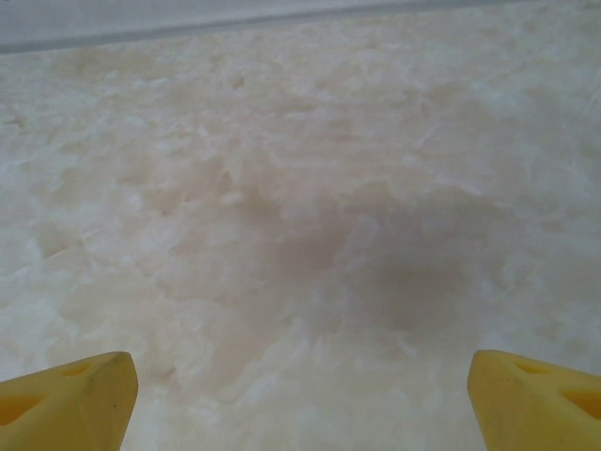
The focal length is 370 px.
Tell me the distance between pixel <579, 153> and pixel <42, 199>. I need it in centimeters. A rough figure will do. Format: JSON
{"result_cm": 42}

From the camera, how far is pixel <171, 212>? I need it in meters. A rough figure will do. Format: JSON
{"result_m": 0.28}

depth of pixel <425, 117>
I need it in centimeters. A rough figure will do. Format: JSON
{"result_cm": 30}

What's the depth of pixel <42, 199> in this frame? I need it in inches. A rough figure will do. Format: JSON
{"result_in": 12}

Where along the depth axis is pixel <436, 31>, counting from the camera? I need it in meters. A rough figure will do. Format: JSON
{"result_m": 0.35}

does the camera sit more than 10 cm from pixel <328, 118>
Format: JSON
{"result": true}

